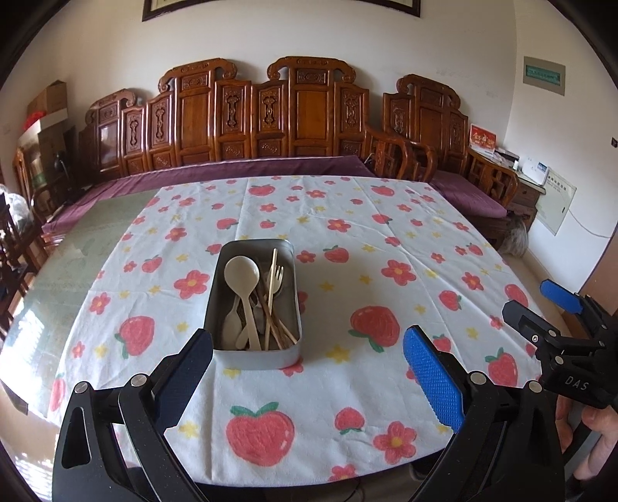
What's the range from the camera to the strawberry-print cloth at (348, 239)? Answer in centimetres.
50.6
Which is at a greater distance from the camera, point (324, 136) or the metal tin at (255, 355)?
point (324, 136)
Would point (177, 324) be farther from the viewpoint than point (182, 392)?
yes
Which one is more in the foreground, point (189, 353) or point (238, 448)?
point (189, 353)
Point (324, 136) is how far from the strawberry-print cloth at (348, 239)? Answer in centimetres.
103.9
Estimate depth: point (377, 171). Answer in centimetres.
114.7
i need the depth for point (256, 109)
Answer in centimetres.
115.3
